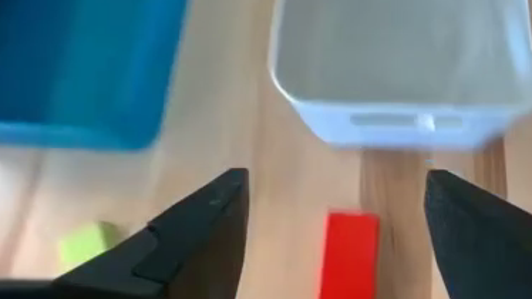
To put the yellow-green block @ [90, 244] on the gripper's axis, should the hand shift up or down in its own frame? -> down
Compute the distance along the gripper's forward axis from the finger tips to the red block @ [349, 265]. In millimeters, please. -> 116 millimeters
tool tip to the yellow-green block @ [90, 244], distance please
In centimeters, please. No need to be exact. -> 23 centimeters
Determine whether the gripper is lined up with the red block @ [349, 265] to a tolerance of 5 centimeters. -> nope
